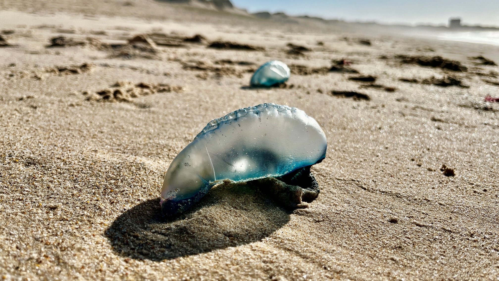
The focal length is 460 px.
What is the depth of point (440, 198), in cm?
38.2
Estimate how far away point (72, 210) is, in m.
0.335
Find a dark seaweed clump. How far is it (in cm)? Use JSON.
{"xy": [234, 46], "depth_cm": 109.4}
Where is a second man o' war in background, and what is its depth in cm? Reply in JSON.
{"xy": [270, 74], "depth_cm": 68.4}
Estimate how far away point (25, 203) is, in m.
0.335
